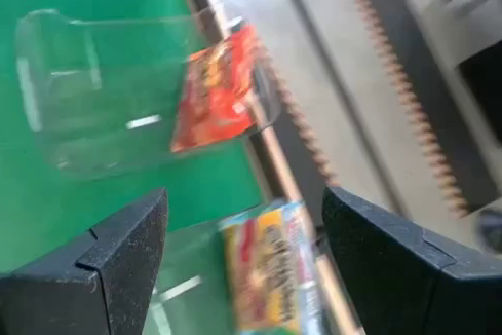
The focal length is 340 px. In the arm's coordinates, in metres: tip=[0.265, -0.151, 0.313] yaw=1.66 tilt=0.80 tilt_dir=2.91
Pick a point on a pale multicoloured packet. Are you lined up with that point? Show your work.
Pale multicoloured packet: at (270, 261)
Going straight down, the gripper lands at: (147, 264)
Offset right in the picture ≈ 0.116 m
Offset up in the picture ≈ 0.001 m
Picture right, in the arm's axes = (cos(yaw), sin(yaw)) = (cos(1.66), sin(1.66)) = (-0.089, 0.996)
Picture up, in the arm's axes = (-sin(yaw), cos(yaw)) = (-0.996, -0.089)
Move = offset right × picture right + offset up × picture up = 0.116 × (-0.089, 0.996) + 0.001 × (-0.996, -0.089) = (-0.011, 0.115) m
New position = tip + move = (0.265, -0.151) + (-0.011, 0.115) = (0.254, -0.036) m
Length of the move = √((-0.011)² + 0.115²) = 0.116 m
Lined up (within 0.02 m)? 0.116 ≥ 0.02, so no
